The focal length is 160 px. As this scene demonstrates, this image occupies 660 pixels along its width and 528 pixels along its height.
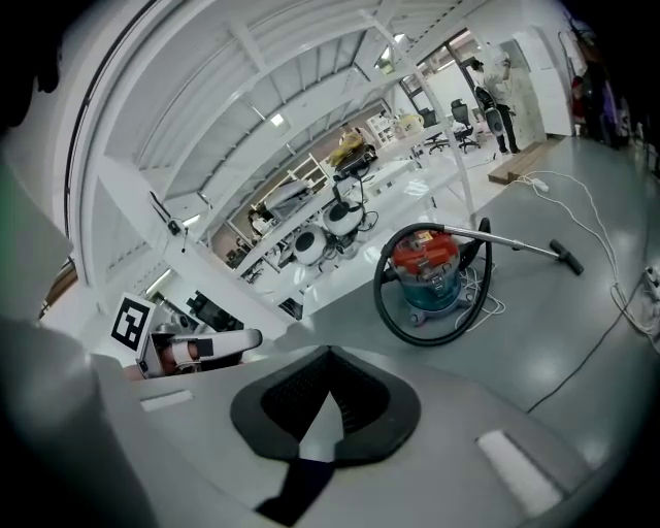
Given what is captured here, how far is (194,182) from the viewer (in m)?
1.031

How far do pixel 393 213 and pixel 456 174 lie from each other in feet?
1.973

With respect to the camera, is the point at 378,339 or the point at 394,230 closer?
the point at 378,339

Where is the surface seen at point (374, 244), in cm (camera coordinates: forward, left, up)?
(179.6, -52.7, 25.9)

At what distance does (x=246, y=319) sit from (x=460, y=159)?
2.165 m

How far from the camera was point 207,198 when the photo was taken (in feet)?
4.239

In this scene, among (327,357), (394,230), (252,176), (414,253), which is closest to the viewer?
(327,357)

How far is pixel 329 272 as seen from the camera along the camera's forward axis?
2.008 meters

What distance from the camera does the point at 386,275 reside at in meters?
0.650

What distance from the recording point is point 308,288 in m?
2.044

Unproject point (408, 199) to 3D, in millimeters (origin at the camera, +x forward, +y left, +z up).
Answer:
(1035, -583, 500)

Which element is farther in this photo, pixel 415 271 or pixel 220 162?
pixel 220 162

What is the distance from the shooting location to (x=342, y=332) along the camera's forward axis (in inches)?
41.09

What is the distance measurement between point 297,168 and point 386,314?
566.0 centimetres

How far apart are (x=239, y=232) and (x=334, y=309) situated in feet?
4.153

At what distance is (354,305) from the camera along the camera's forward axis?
3.804 feet

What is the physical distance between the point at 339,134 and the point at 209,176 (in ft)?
16.309

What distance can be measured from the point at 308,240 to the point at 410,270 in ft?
2.626

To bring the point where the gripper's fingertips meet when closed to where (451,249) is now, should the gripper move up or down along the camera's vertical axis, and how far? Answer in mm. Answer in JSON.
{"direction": "up", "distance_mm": 125}

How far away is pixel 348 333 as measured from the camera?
1012mm

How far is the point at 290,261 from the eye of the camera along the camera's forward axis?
1.791 m

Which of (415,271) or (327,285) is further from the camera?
(327,285)

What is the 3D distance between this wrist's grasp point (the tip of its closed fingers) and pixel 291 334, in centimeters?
141.8

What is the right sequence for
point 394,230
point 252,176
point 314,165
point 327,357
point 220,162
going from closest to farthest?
1. point 327,357
2. point 252,176
3. point 220,162
4. point 394,230
5. point 314,165

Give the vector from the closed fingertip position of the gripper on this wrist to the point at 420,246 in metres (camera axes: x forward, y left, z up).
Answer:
(0.451, -0.358, 0.130)

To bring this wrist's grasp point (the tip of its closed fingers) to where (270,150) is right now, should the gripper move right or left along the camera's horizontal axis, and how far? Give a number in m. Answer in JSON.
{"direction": "left", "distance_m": 0.333}

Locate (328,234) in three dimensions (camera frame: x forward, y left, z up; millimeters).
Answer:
(1294, 16, 271)
